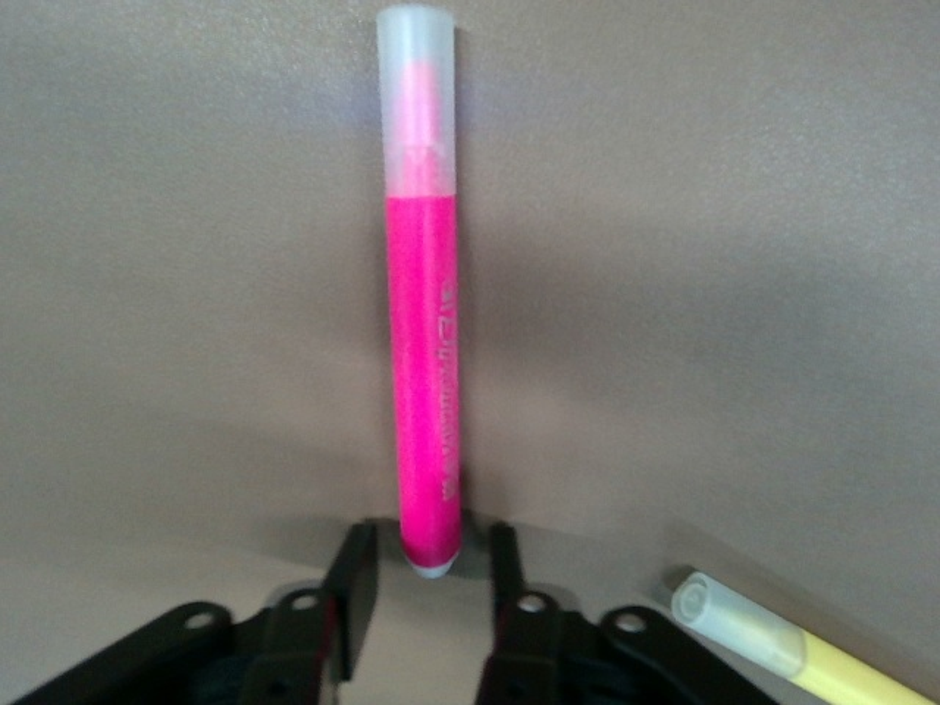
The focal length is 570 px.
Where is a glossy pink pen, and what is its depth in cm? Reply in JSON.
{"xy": [419, 366], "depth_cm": 13.0}
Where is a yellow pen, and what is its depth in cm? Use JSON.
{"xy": [793, 652], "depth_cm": 15.8}
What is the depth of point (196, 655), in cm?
10.2
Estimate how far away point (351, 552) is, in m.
0.142
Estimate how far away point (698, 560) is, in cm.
15.9
